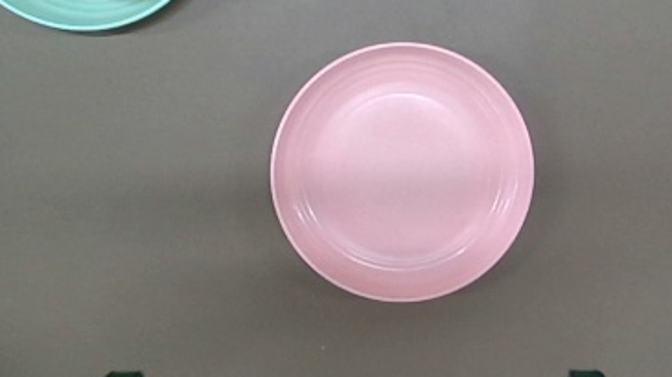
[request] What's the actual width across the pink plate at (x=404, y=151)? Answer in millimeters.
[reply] 198 mm.
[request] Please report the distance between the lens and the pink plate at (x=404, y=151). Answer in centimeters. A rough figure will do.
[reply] 56 cm.
